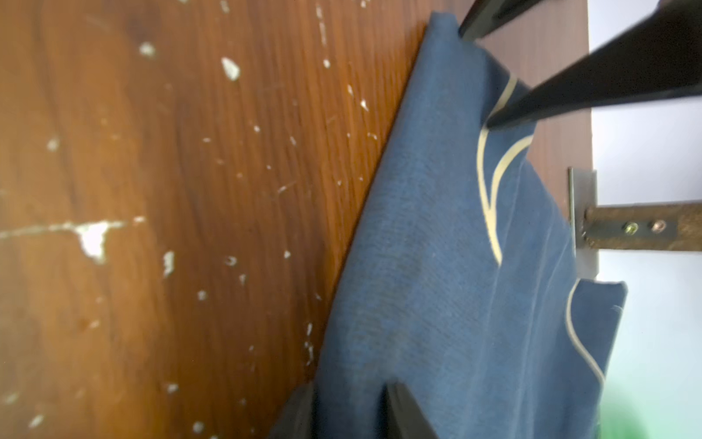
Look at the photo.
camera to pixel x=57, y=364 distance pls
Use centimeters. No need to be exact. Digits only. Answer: 6
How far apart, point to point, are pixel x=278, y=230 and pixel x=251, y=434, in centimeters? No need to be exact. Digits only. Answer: 6
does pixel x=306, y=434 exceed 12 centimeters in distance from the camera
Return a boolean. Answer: false
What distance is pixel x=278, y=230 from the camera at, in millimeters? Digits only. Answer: 96
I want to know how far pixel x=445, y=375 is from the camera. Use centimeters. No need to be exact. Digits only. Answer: 12
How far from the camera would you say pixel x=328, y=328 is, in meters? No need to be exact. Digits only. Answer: 0.10
